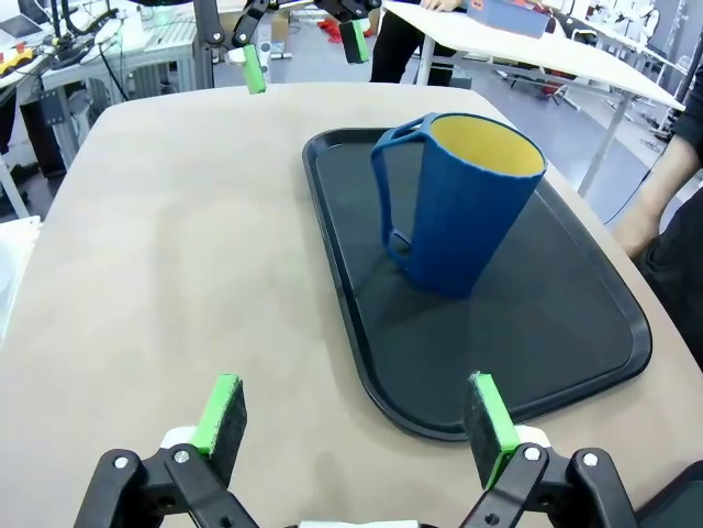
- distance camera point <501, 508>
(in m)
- 0.069 metres
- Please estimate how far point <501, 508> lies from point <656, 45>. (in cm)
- 620.2 centimetres
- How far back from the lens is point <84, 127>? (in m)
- 1.452 metres
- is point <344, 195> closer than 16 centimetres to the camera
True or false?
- false
